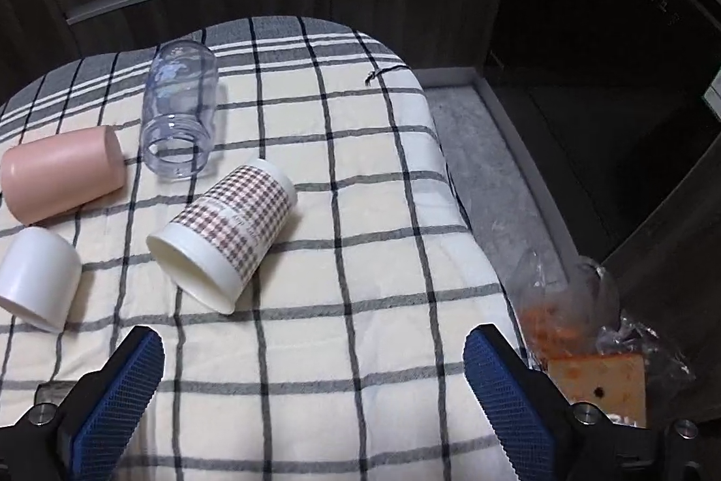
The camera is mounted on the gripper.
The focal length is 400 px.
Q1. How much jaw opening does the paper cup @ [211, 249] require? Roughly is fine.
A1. 0.06 meters

